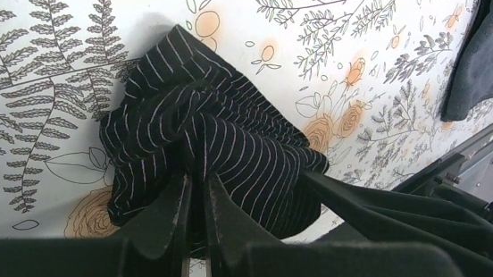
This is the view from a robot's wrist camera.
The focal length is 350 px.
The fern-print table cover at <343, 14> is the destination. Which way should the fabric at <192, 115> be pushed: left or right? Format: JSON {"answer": "right"}
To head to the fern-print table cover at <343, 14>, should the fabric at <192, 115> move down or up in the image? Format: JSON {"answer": "up"}
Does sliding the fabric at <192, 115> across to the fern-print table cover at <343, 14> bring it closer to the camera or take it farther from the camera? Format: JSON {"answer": "farther"}
